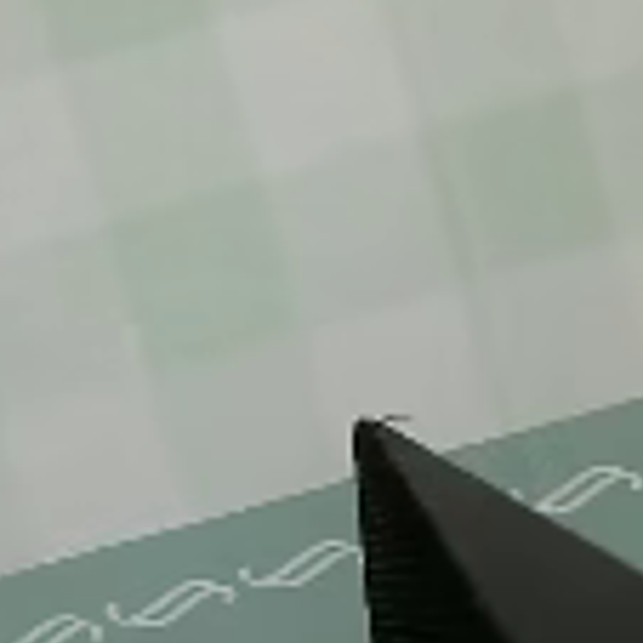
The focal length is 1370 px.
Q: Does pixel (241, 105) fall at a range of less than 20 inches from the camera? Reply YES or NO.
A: YES
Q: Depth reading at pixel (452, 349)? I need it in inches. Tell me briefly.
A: The depth is 13.1 inches.
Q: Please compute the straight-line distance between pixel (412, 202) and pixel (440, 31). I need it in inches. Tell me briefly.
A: Roughly 1.6 inches.
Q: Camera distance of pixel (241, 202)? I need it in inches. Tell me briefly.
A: It's roughly 12.6 inches from the lens.
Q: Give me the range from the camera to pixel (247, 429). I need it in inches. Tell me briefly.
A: 13.0 inches, roughly.
